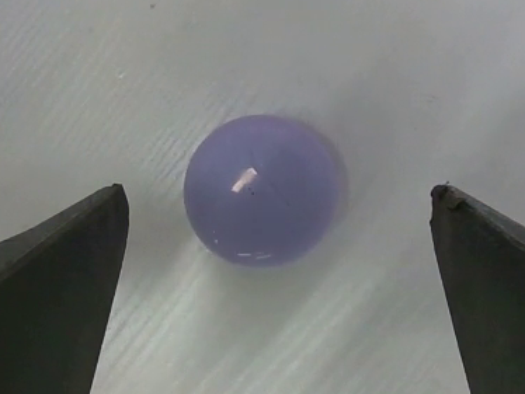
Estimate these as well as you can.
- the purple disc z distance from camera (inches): 7.3
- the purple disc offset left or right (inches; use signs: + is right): -0.2
